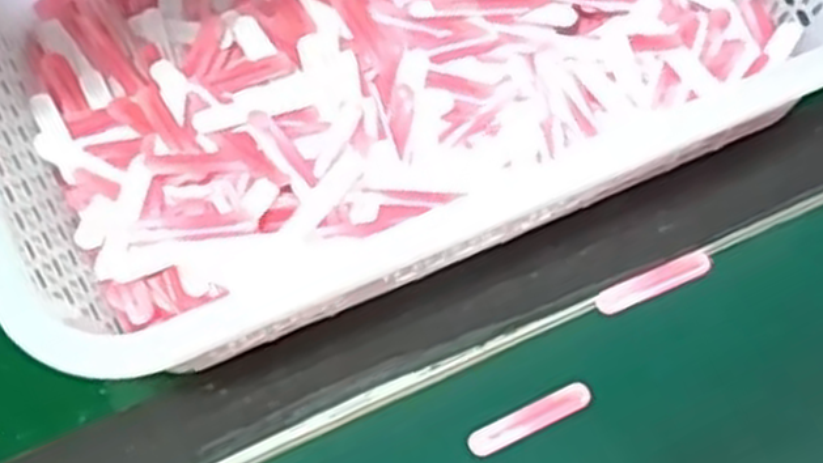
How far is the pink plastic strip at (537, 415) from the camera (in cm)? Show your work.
Opposite edges: (468, 450), (591, 390)
Actual size ≈ 5.3 cm
Size in the image = sqrt((591 - 468)^2 + (450 - 390)^2) = 137 px
Focal length ≈ 1050 px
Depth = focal length * actual size / size in the image = 1050 * 5.3 / 137 = 40.6 cm
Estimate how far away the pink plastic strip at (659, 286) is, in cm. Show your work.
Opposite edges: (594, 308), (711, 258)
Actual size ≈ 5.2 cm
Size in the image = sqrt((711 - 594)^2 + (308 - 258)^2) = 127 px
Depth = focal length * actual size / size in the image = 1050 * 5.2 / 127 = 43.0 cm
